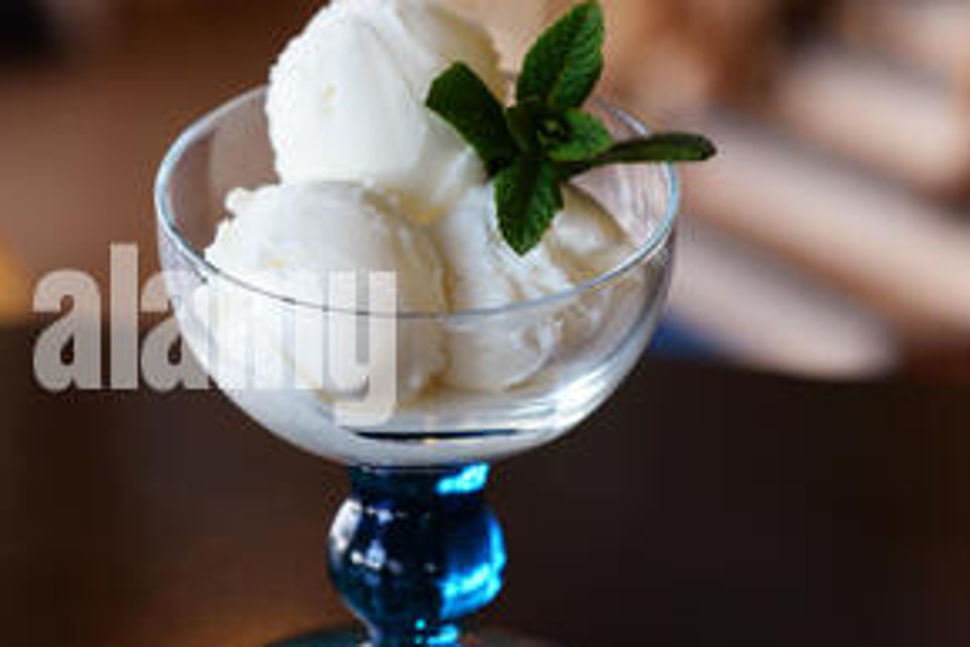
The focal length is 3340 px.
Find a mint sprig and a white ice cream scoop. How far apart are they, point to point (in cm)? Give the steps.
Mint sprig: at (548, 125), depth ≈ 63.5 cm
White ice cream scoop: at (323, 293), depth ≈ 61.6 cm
Offset in the image plane ≈ 5.4 cm
Depth offset = 63.5 − 61.6 = 1.9 cm
Total distance = √(offset in the image plane² + depth offset²) = √(5.4² + 1.9²) = 5.7 cm
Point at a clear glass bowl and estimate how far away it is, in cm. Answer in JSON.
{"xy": [411, 491], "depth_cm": 66.7}
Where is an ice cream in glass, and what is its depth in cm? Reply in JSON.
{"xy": [417, 363], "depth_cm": 61.2}
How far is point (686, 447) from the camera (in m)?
0.797
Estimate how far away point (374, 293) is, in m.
0.614
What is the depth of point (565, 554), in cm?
74.8
